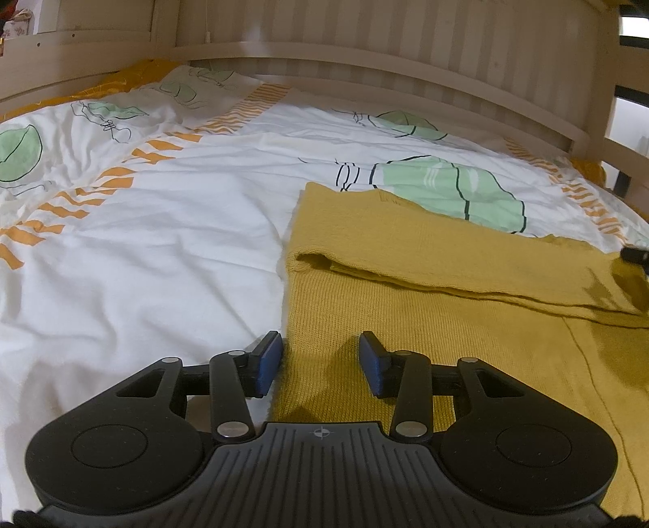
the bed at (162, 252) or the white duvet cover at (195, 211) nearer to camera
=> The bed.
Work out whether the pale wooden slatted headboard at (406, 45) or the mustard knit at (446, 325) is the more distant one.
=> The pale wooden slatted headboard is deeper.
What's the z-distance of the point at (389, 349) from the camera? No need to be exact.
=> It's about 14 centimeters away.
